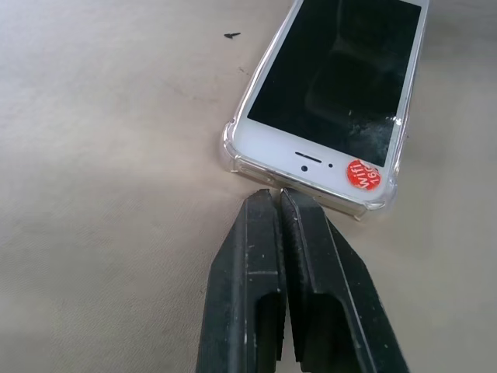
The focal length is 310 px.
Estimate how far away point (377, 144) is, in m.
0.106
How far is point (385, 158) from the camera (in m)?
0.104
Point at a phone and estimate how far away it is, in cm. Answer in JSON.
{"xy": [316, 127], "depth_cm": 10.7}
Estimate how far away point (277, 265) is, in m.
0.062
